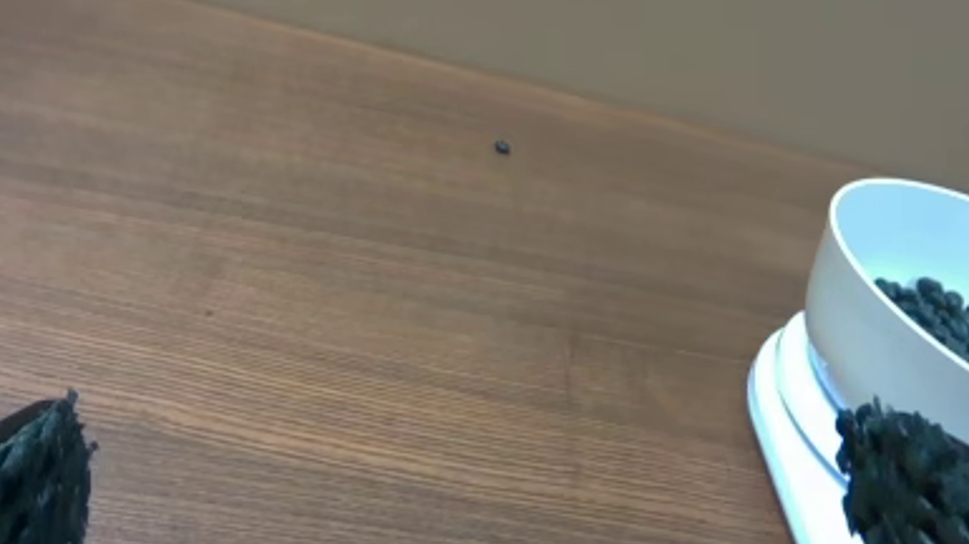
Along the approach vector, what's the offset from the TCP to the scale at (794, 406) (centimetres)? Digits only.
18.6

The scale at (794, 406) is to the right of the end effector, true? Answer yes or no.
yes

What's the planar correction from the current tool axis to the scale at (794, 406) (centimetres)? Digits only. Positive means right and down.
12.7, 16.6

